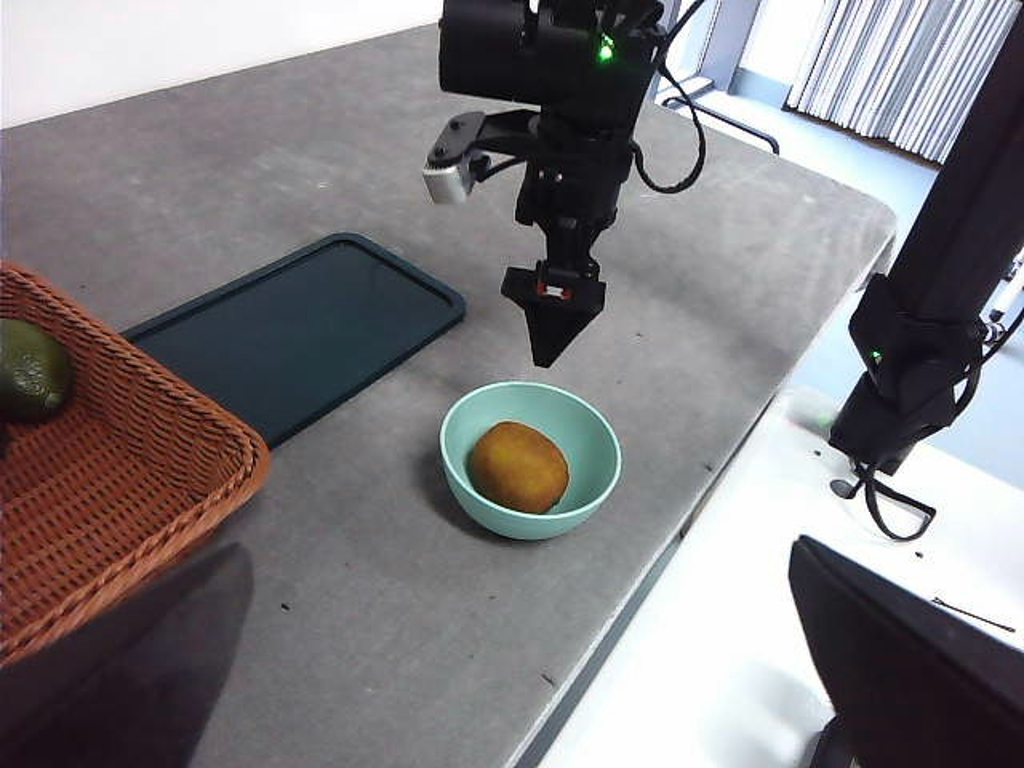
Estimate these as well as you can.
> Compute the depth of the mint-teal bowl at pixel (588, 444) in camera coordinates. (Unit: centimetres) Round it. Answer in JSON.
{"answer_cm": 51}
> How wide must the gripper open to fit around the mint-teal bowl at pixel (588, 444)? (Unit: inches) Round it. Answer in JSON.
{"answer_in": 5}
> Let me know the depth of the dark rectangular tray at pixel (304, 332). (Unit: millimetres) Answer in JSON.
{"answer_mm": 595}
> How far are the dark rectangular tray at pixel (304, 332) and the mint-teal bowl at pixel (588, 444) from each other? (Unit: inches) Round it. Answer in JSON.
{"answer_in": 10}
